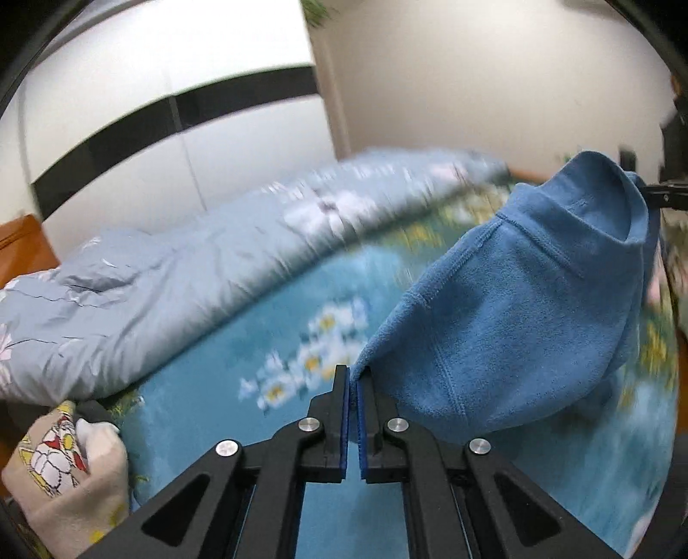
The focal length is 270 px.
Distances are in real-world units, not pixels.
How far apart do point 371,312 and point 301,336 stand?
113 mm

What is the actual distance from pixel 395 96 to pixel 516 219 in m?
3.025

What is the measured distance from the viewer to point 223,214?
0.871m

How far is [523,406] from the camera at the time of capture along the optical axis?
0.333 feet

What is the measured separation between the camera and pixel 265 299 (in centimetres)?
49.2

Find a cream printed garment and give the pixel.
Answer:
(73, 465)

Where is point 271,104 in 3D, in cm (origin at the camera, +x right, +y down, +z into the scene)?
(-51.2, -132.7, 135.0)

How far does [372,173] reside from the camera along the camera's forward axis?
0.796 metres

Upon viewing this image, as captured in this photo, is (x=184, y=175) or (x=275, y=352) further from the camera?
(x=184, y=175)

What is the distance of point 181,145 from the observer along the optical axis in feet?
3.742

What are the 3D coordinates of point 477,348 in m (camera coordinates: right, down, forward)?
(0.060, 0.021, 0.111)

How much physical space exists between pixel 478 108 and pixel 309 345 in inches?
95.38

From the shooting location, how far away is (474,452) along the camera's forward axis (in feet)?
0.202

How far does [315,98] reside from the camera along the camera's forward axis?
1496mm

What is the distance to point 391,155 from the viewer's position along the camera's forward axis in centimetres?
118.2

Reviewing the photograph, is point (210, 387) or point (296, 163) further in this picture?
point (296, 163)

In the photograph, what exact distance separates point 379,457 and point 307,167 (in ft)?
6.447
